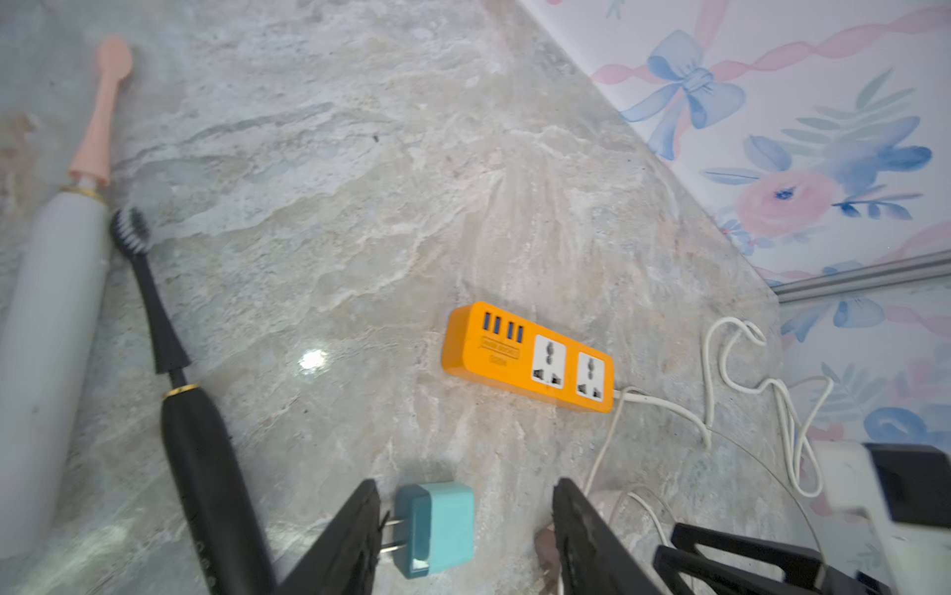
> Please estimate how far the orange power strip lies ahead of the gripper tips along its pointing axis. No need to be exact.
Still 138 millimetres.
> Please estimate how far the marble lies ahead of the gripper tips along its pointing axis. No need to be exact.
Still 203 millimetres.
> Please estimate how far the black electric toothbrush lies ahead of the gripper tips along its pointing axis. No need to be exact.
Still 35 millimetres.
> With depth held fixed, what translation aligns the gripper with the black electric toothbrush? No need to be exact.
115 millimetres left and 57 millimetres down should do it.
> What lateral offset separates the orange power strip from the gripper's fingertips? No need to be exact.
Probably 25 millimetres right.
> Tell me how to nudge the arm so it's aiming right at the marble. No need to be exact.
That's 70 millimetres left and 62 millimetres up.
